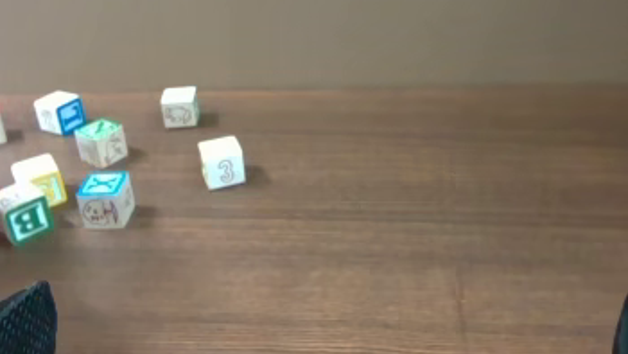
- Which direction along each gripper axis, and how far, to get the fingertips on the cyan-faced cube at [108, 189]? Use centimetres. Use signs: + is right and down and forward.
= [-16.3, 15.5, 27.7]
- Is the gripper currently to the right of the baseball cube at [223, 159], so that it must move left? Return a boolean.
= true
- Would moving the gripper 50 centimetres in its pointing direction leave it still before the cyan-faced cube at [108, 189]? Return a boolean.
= false
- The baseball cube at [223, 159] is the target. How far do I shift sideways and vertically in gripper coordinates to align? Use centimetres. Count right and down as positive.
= [-9.0, 15.7]
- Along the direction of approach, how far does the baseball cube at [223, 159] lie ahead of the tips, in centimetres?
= 32.4
